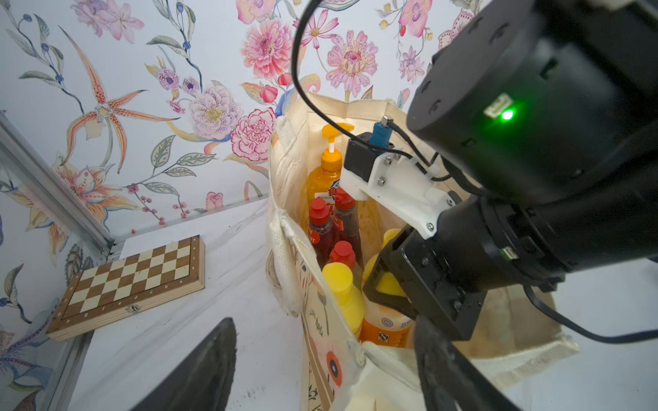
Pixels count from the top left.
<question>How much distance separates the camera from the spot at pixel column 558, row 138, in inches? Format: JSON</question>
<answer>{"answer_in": 2.9}</answer>
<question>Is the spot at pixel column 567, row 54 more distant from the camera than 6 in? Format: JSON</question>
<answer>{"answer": false}</answer>
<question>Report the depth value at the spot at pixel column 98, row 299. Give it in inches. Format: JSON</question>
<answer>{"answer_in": 16.8}</answer>
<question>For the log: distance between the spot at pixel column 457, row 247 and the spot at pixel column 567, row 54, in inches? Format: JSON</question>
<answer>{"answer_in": 4.2}</answer>
